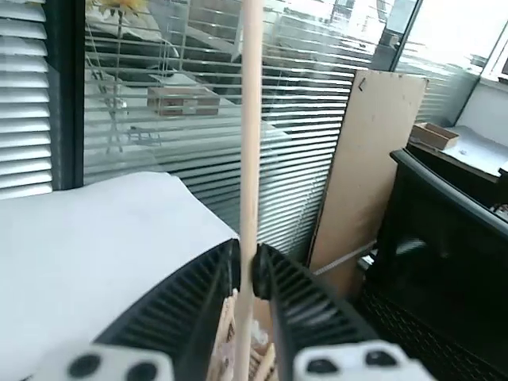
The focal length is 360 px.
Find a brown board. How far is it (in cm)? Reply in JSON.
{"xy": [385, 99], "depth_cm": 113.4}
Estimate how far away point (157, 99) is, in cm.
69.4
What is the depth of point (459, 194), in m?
0.50
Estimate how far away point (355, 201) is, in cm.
126.5
